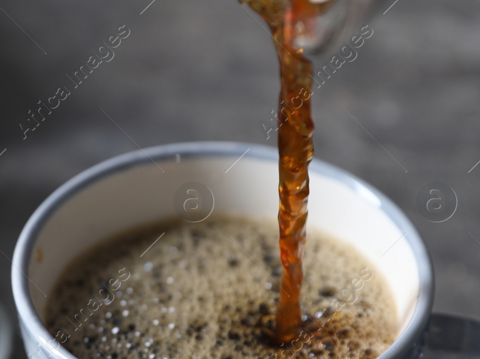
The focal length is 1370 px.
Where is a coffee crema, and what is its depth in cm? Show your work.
Location: (219, 310)
Edge pixels: (47, 305), (394, 316)
Apparent size = sqrt((394 - 47)^2 + (316 - 305)^2) = 347 px
Actual size ≈ 7.6 cm
Distance from the camera = focal length * actual size / apparent size = 1370 * 7.6 / 347 = 30.0 cm
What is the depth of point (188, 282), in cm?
30.8
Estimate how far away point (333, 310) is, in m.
0.298
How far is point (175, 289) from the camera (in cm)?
30.6
